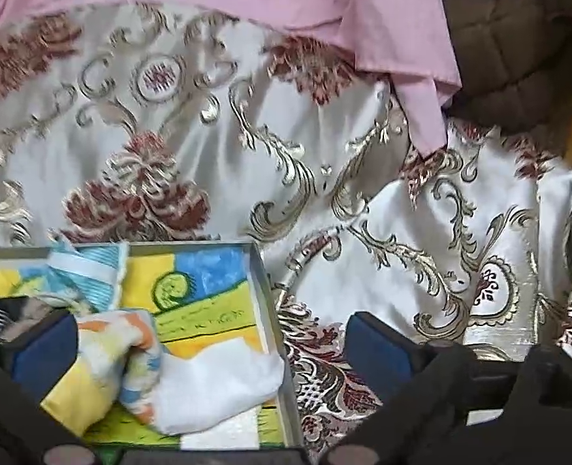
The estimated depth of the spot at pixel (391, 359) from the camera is 116 mm.
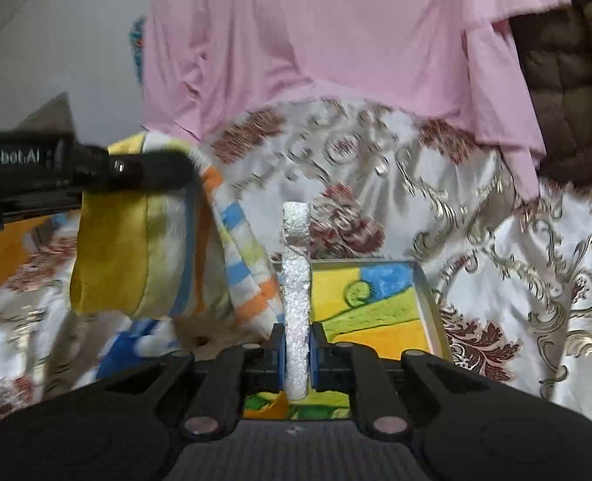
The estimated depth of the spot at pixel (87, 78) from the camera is 1072 mm.
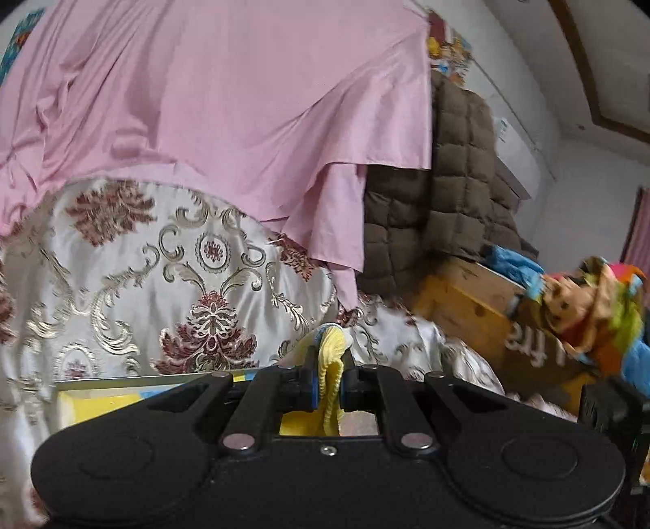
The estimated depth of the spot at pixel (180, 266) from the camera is 428 mm.
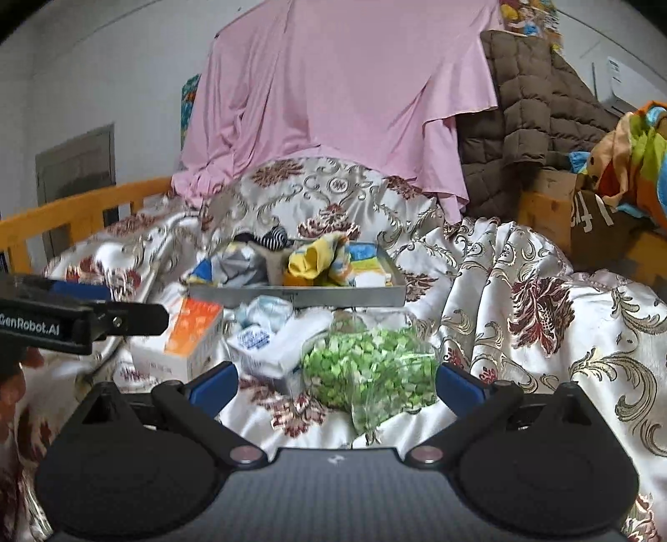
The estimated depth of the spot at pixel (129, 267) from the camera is 431 mm.
